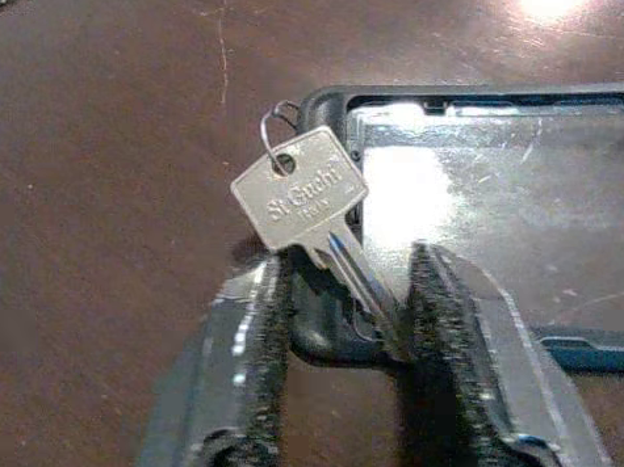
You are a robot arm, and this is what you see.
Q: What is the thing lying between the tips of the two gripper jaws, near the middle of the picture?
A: It is a silver metal key.
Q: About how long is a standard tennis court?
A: About 24 metres (78 feet)
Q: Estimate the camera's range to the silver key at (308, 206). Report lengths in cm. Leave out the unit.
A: 10.9
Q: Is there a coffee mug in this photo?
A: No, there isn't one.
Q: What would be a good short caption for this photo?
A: Gripper reaching for a key
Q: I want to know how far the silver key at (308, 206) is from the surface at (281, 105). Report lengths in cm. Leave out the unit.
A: 5.0
